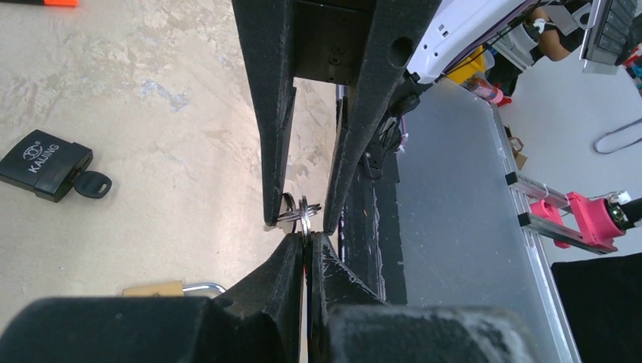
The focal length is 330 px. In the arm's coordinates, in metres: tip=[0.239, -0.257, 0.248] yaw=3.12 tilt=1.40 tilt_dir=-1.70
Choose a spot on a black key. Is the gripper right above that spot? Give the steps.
Black key: pixel (92, 183)
Where the gripper would land: (308, 239)
Error right in the image: about -0.119 m
Error up in the image: about 0.104 m
Image right, in the arm's axes = (cos(yaw), sin(yaw)) = (cos(3.12), sin(3.12)) = (-1.000, 0.022)
Image up, in the arm's axes = (-sin(yaw), cos(yaw)) = (-0.022, -1.000)
Move = error right * image right + error up * image up = -0.119 * (-1.000, 0.022) + 0.104 * (-0.022, -1.000) = (0.117, -0.107) m
Target = tip + move = (0.239, -0.257) + (0.117, -0.107) = (0.356, -0.364) m
Length of the move = sqrt(0.117^2 + (-0.107)^2) = 0.159 m
Lined up (within 0.02 m)? 0.159 >= 0.02, so no
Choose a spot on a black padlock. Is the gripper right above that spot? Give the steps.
Black padlock: pixel (45, 162)
Where the gripper would land: (308, 239)
Error right in the image: about -0.156 m
Error up in the image: about 0.110 m
Image right, in the arm's axes = (cos(yaw), sin(yaw)) = (cos(3.12), sin(3.12)) = (-1.000, 0.022)
Image up, in the arm's axes = (-sin(yaw), cos(yaw)) = (-0.022, -1.000)
Move = error right * image right + error up * image up = -0.156 * (-1.000, 0.022) + 0.110 * (-0.022, -1.000) = (0.154, -0.113) m
Target = tip + move = (0.239, -0.257) + (0.154, -0.113) = (0.393, -0.370) m
Length of the move = sqrt(0.154^2 + (-0.113)^2) = 0.191 m
Lined up (within 0.02 m)? 0.191 >= 0.02, so no
